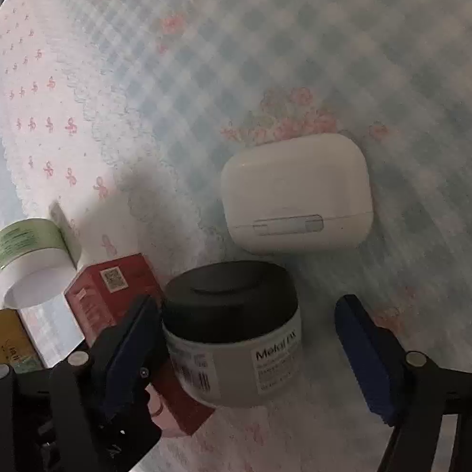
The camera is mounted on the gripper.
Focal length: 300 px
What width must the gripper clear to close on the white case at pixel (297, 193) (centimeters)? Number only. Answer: 5.6
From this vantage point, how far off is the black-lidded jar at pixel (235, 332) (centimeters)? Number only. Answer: 9.0
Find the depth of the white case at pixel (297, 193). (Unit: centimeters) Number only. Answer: 10.0
